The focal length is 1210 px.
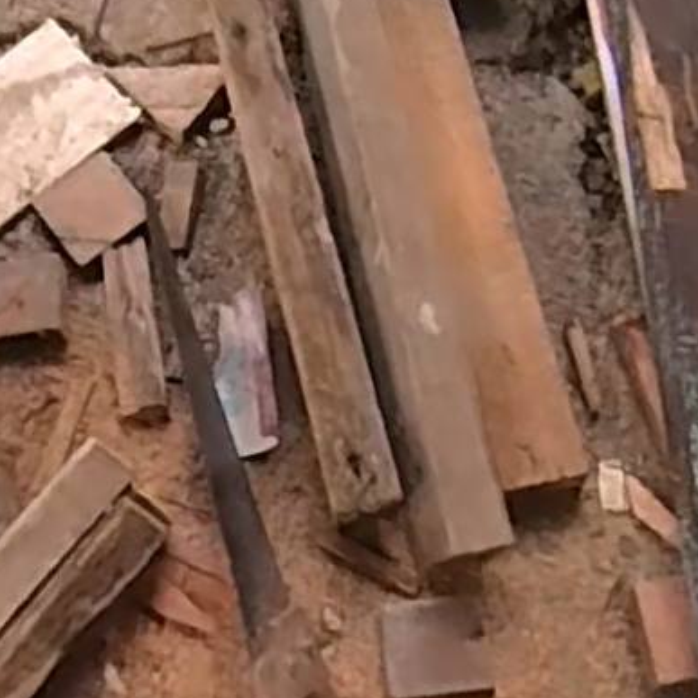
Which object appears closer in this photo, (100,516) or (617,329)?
(100,516)

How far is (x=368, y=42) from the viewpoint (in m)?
0.760

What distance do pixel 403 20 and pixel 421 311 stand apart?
210 millimetres

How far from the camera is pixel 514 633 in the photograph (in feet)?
2.375

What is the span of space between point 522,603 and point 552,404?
4.59 inches

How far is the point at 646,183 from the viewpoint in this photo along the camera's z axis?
73.3cm

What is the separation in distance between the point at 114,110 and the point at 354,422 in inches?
11.59

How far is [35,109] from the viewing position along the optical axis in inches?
32.78

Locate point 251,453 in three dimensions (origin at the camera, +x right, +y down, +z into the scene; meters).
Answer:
(-0.061, 0.064, 0.759)

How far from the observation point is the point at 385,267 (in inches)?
28.37

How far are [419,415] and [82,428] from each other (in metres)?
0.219

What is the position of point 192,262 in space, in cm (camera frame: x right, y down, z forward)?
(-10.6, -5.9, 81.3)

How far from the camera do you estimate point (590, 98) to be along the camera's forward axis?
85.0 centimetres

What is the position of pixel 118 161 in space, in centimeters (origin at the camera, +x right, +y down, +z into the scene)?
(-16.1, -13.1, 83.0)

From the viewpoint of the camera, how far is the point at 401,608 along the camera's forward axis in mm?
712

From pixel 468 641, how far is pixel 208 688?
0.153 metres

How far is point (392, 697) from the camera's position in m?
0.704

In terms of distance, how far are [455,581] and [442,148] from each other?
0.266 meters

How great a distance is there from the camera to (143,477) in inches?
29.42
